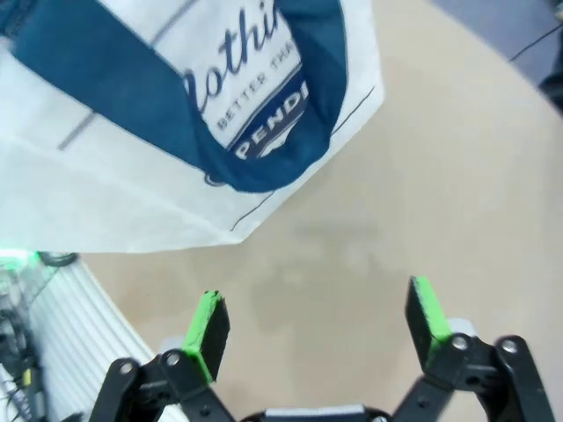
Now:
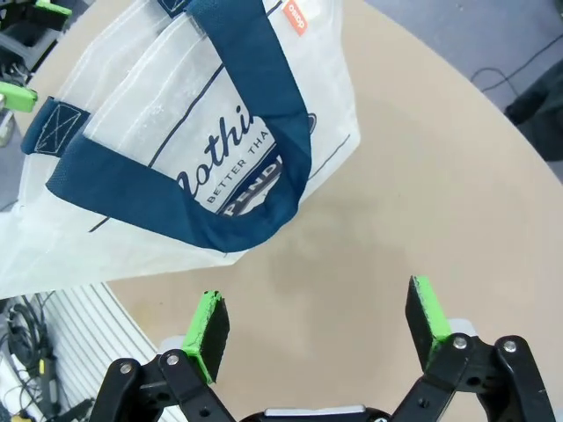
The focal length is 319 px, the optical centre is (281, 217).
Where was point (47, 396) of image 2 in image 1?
[33, 410]
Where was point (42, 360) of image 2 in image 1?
[29, 369]
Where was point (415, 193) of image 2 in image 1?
[449, 158]
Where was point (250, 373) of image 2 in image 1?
[265, 378]
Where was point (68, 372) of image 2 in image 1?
[55, 383]
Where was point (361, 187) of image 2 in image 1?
[390, 152]
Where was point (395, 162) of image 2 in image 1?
[424, 124]
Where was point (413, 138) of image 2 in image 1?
[441, 100]
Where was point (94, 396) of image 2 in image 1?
[84, 407]
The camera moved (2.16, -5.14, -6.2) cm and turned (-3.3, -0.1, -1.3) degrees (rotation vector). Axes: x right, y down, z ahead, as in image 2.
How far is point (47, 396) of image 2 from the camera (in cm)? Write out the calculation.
Match in image 1: (33, 410)
Lens distortion: too large to triangulate
Estimated depth ~ 50.7 cm
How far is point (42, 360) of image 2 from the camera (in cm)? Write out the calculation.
Match in image 1: (29, 369)
Lens distortion: too large to triangulate
Estimated depth ~ 51.9 cm
